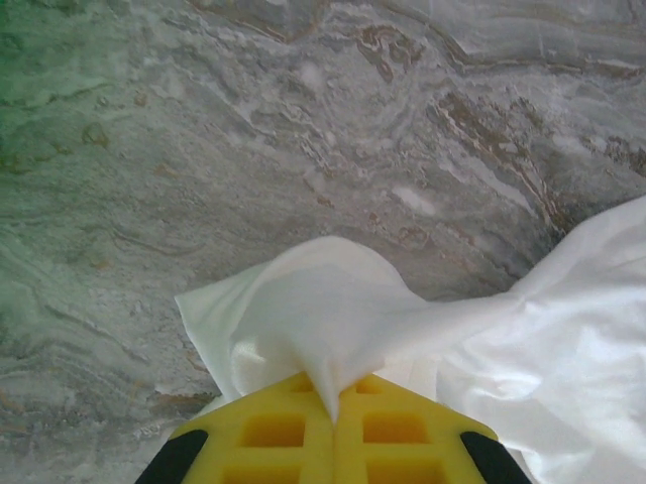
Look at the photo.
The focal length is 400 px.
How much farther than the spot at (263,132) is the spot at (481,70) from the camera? approximately 2.4 inches
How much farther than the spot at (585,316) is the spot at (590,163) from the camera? approximately 2.2 inches
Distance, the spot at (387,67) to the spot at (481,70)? approximately 3.3 inches
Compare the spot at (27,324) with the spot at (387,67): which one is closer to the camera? the spot at (27,324)
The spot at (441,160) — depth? approximately 11.1 inches
